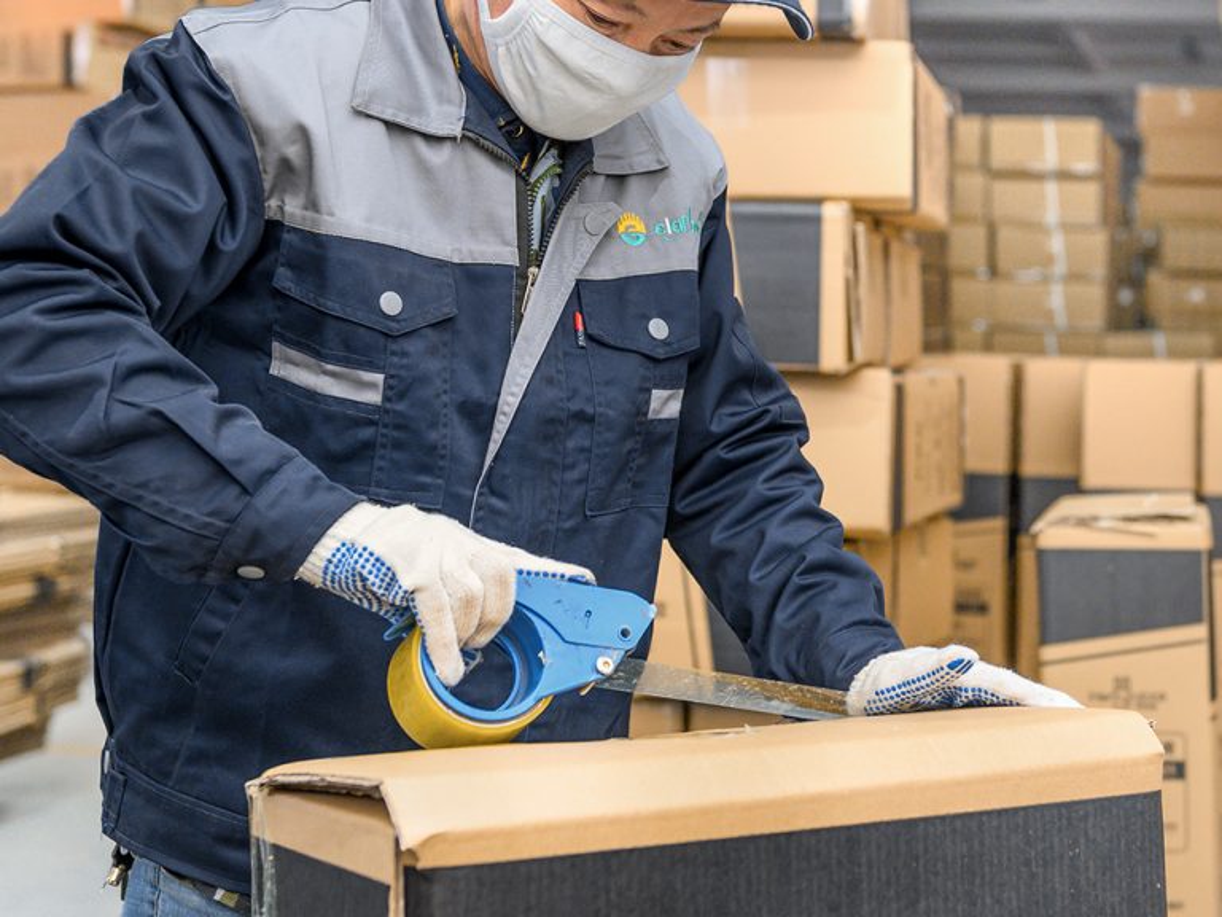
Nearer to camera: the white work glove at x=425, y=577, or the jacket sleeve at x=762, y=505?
The white work glove, by the look of it.

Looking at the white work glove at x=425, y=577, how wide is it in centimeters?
It measures about 13 cm.

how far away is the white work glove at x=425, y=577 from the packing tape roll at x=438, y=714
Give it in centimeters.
Around 11 cm, point to point.

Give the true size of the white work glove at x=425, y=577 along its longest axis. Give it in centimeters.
Roughly 22 cm.

